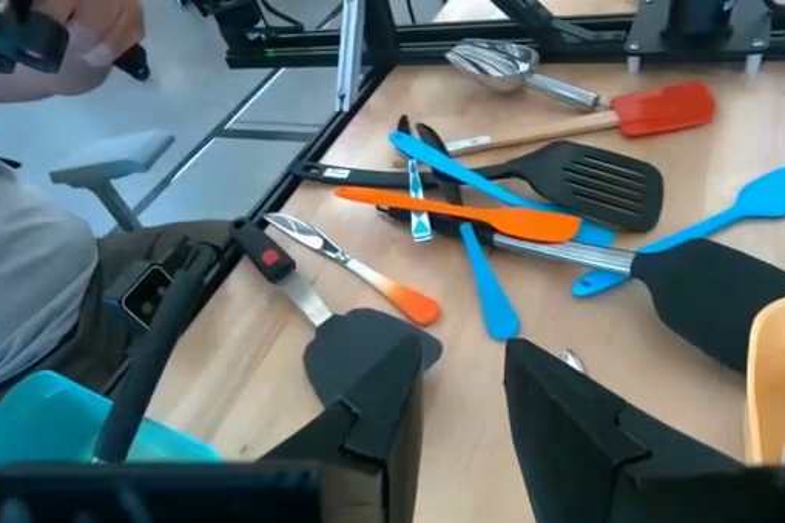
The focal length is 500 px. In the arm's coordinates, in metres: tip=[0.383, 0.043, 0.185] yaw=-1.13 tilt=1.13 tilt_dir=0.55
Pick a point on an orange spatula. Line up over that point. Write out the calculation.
Orange spatula: pixel (532, 224)
Where the gripper would land: below the picture
Gap right in the picture ≈ 0.034 m
Gap up in the picture ≈ 0.220 m
Picture right, in the arm's axes = (cos(yaw), sin(yaw)) = (cos(-1.13), sin(-1.13)) = (0.427, -0.904)
Picture up, in the arm's axes = (-sin(yaw), cos(yaw)) = (0.904, 0.427)
Move = gap right · picture right + gap up · picture up = 0.034 · (0.427, -0.904) + 0.220 · (0.904, 0.427) = (0.213, 0.063) m
Goal = tip + move = (0.383, 0.043) + (0.213, 0.063) = (0.596, 0.106) m
Length of the move = √(0.213² + 0.063²) = 0.222 m
Already lined up (within 0.02 m)? 0.222 ≥ 0.02, so no
